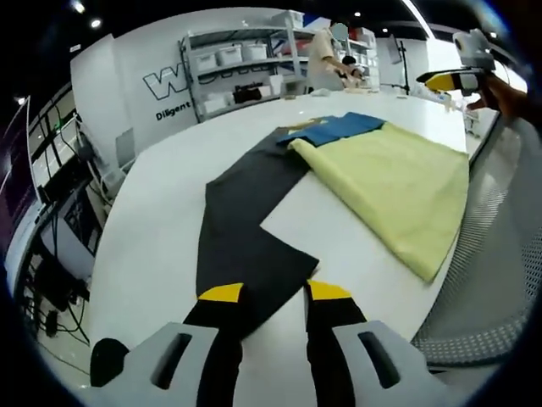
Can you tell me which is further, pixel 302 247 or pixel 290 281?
pixel 302 247

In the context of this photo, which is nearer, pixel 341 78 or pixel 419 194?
pixel 419 194

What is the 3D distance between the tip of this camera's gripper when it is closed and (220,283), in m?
0.05

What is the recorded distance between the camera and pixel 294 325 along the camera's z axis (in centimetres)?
10.1

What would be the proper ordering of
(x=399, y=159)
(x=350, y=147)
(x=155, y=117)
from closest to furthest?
(x=399, y=159)
(x=350, y=147)
(x=155, y=117)

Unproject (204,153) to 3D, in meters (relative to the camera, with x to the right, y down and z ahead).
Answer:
(-0.177, -0.123, 0.416)

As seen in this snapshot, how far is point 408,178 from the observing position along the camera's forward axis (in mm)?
200

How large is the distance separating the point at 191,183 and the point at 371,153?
319mm

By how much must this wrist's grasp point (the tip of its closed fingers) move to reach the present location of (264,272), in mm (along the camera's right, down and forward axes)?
(-6, 6, 13)

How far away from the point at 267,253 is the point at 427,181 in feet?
0.79

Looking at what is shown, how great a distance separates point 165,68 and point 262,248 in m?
2.85

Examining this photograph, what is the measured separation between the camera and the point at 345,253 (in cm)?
13.9

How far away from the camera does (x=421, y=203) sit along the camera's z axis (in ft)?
0.52

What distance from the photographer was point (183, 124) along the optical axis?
2.19 m

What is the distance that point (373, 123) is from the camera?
0.38 meters

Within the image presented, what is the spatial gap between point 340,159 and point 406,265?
195 millimetres

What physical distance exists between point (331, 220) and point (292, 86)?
2141 millimetres

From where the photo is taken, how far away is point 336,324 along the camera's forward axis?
6.1 centimetres

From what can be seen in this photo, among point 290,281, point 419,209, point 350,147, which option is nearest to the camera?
point 290,281

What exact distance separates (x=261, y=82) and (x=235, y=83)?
0.48 meters

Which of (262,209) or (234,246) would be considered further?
(262,209)

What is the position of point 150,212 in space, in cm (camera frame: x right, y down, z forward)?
(-21.0, 1.6, 25.0)

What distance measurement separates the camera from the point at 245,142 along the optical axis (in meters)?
0.42

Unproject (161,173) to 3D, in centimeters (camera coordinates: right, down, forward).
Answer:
(-28.8, -7.5, 38.7)

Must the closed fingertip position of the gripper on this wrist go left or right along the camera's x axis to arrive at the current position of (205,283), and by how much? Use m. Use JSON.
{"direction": "left", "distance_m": 0.057}

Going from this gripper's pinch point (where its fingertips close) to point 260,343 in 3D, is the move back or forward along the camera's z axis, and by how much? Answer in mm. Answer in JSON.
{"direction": "back", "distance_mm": 31}

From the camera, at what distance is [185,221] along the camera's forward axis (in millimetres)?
212
